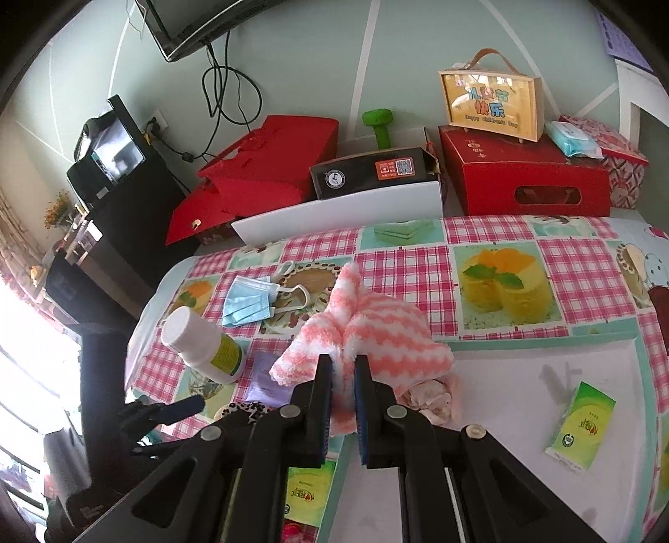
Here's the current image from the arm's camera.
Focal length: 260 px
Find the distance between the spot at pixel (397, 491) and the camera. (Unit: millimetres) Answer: Depth: 157 millimeters.
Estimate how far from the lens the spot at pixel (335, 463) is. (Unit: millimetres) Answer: The depth is 172 millimeters.
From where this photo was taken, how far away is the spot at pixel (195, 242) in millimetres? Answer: Approximately 750 millimeters.
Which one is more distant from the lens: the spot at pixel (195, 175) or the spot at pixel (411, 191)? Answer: The spot at pixel (195, 175) is further.
